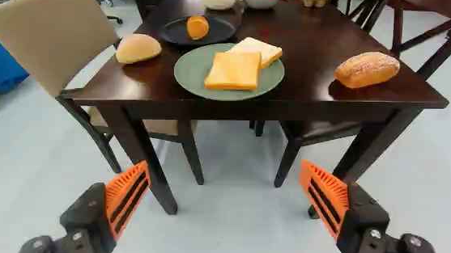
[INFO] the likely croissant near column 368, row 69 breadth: 7.1 centimeters
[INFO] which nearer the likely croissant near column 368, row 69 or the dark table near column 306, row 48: the likely croissant
